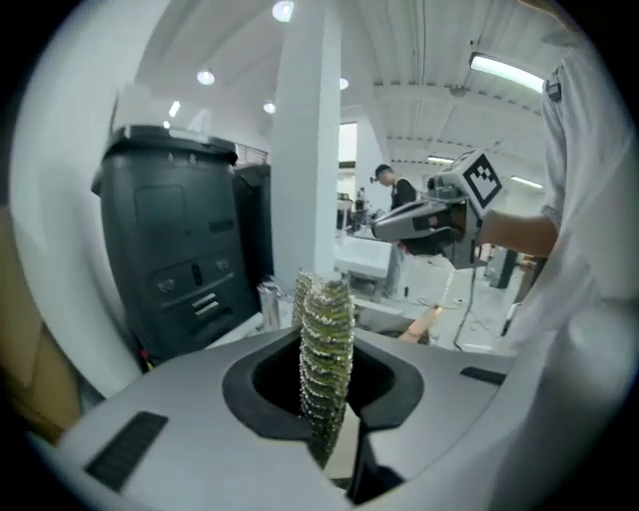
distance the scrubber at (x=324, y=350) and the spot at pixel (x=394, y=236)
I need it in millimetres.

They're about 176 mm apart.

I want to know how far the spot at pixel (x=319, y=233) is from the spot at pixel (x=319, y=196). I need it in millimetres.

Roughly 149 mm in a straight line.

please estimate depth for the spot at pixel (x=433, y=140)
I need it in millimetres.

Somewhere near 2651 mm.

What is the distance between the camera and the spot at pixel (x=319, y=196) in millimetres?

It's about 571 mm away.

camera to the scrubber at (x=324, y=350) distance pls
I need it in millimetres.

Roughly 71 mm from the viewpoint.

